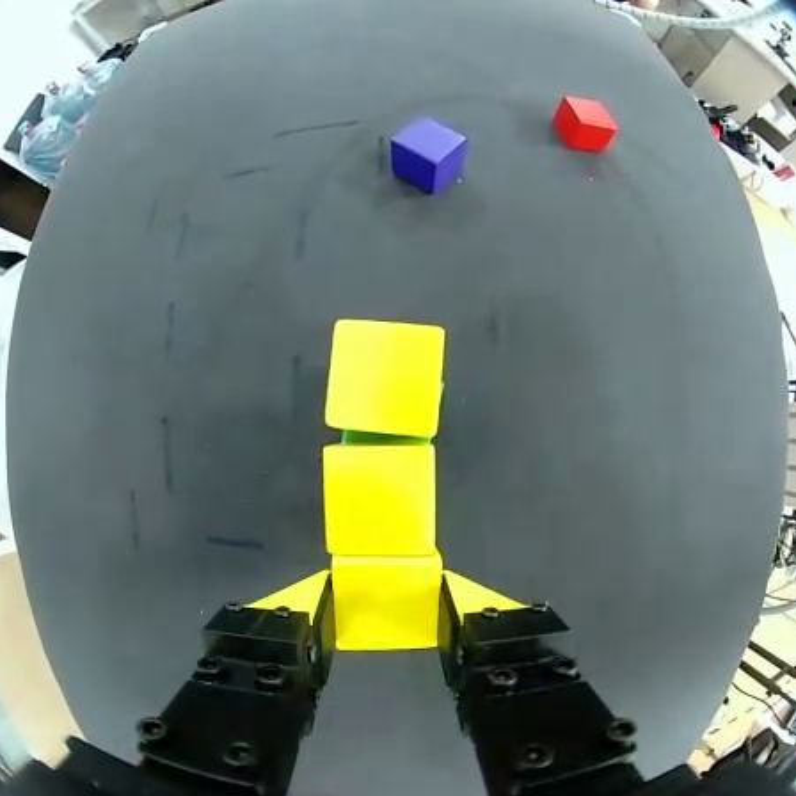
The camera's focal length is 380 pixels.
For the yellow cube @ x=386, y=368, is its width over 2 cm?
[a] Yes
[b] No

a

What is the true 3D distance from the yellow cube @ x=386, y=368 to the blue cube @ x=429, y=151?
[a] 14.3 cm
[b] 29.3 cm

a

